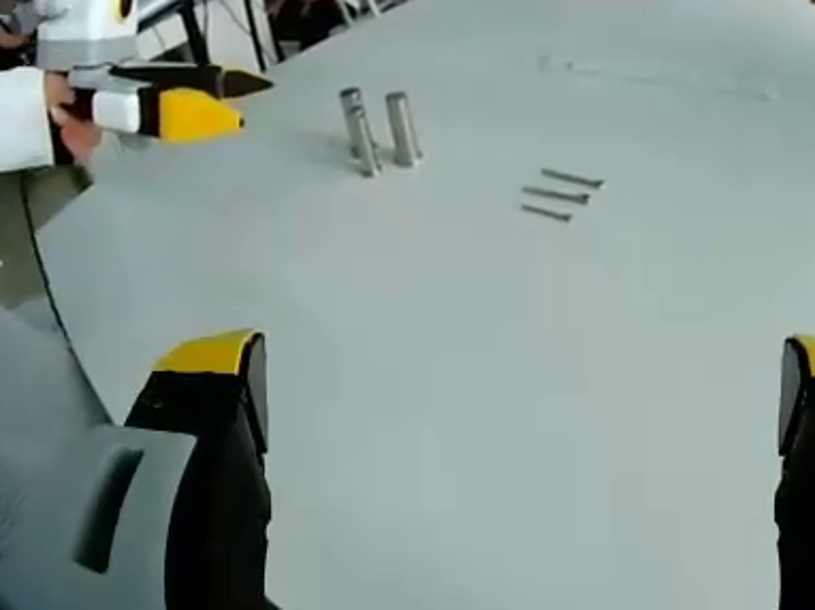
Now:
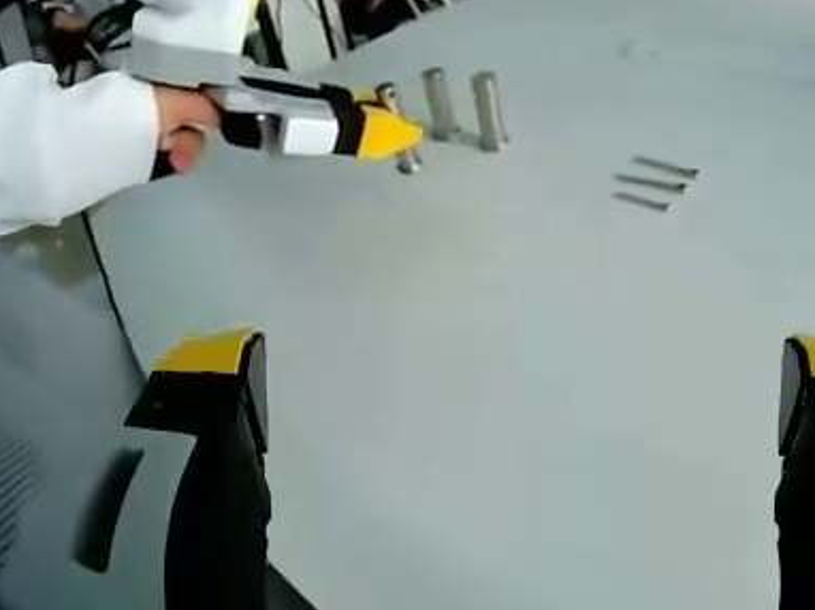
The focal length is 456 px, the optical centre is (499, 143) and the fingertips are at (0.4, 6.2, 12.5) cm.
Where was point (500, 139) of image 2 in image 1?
[413, 155]
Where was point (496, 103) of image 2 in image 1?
[408, 120]
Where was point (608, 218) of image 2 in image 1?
[514, 232]
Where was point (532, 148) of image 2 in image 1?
[444, 161]
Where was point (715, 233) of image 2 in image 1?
[618, 243]
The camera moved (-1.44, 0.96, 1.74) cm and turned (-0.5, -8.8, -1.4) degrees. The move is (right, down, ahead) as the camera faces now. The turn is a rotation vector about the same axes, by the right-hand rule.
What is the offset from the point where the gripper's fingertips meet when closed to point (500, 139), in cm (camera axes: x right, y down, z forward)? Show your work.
In image 1: (413, 155)
Lens distortion: too large to triangulate
Estimated depth: about 38.5 cm
Right of the camera = (x - centre x) * depth / focal length = (500 - 499) * 38.5 / 456 = 0.1 cm
Down from the camera = (y - centre y) * depth / focal length = (139 - 143) * 38.5 / 456 = -0.3 cm
From the fingertips = (right, down, depth) - fingertips = (0.1, -0.3, 38.5) - (0.4, 6.2, 12.5) = (-0.3, -6.5, 26.0) cm
Between the fingers? no
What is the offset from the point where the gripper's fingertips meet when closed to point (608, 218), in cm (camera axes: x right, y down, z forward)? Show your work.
In image 1: (514, 232)
Lens distortion: too large to triangulate
Estimated depth: about 29.0 cm
Right of the camera: about 7.2 cm
Down from the camera: about 4.9 cm
From the fingertips = (right, down, depth) - fingertips = (7.2, 4.9, 29.0) - (0.4, 6.2, 12.5) = (6.8, -1.3, 16.5) cm
Between the fingers? no
